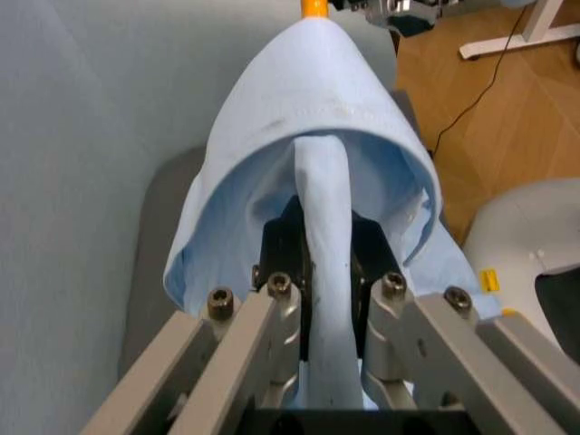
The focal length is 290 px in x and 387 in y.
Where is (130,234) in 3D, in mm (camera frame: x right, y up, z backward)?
(-321, -23, -603)

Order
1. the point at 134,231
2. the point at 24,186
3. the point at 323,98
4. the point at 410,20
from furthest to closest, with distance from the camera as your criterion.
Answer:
the point at 134,231 > the point at 24,186 > the point at 410,20 > the point at 323,98

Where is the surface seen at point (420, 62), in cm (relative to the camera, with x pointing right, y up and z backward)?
(62.4, 54.6, -137.4)

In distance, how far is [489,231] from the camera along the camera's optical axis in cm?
71.5

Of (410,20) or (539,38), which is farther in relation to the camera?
(539,38)

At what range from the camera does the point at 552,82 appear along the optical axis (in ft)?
4.002

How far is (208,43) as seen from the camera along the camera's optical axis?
54.5 cm

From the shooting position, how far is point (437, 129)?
3.934ft

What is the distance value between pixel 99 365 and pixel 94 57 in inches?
15.63

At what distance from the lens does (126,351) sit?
0.513 meters

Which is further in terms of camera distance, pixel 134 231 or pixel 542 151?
pixel 542 151

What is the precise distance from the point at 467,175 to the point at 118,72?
1124 millimetres

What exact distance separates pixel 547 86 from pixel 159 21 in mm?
1482

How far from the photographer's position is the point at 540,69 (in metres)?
1.257

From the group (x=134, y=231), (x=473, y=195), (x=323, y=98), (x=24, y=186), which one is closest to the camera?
(x=323, y=98)

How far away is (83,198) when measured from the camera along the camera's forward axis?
49.7 cm

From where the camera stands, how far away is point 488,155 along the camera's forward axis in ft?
3.657

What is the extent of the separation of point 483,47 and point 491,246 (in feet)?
3.277

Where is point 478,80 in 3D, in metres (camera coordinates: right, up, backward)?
(0.831, 0.454, -1.281)

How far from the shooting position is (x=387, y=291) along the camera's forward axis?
9.0cm

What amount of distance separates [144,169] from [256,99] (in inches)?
24.93

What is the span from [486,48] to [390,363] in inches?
64.49

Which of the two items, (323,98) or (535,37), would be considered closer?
(323,98)
